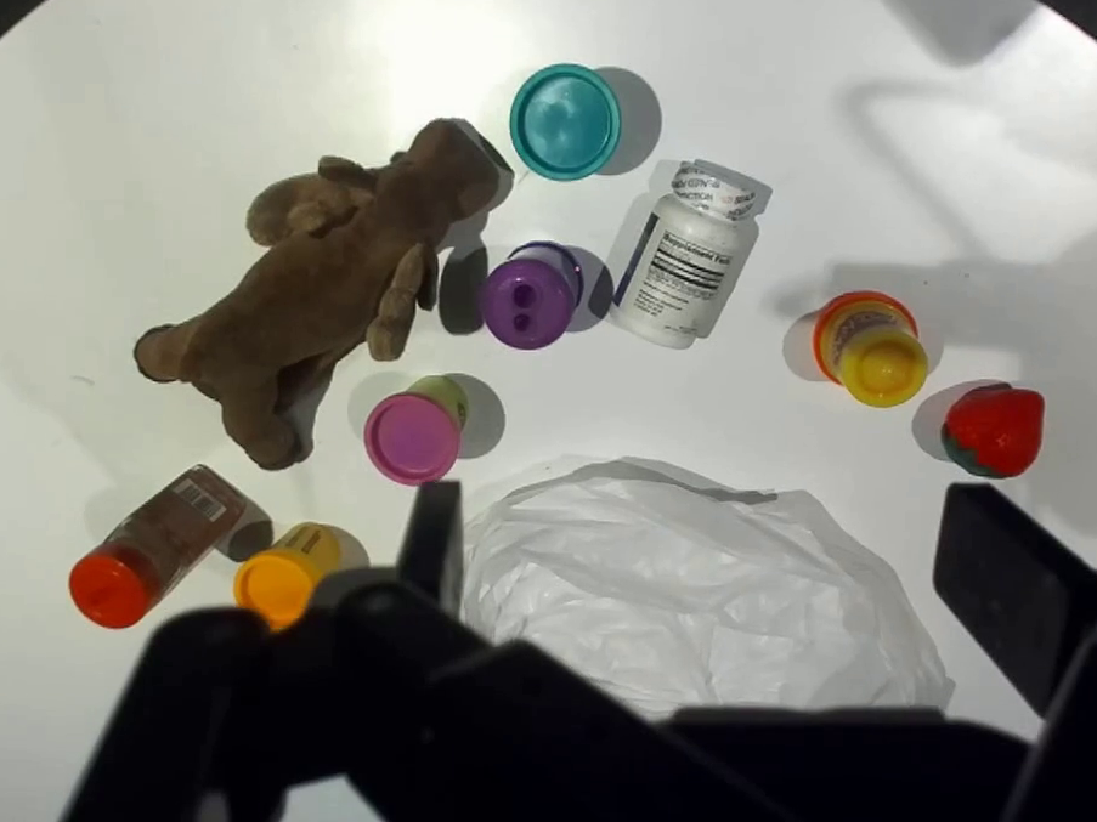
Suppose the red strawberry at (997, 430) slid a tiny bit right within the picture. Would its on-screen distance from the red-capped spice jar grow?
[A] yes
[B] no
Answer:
[A] yes
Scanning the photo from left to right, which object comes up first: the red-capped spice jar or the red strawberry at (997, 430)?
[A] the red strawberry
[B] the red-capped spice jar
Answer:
[B] the red-capped spice jar
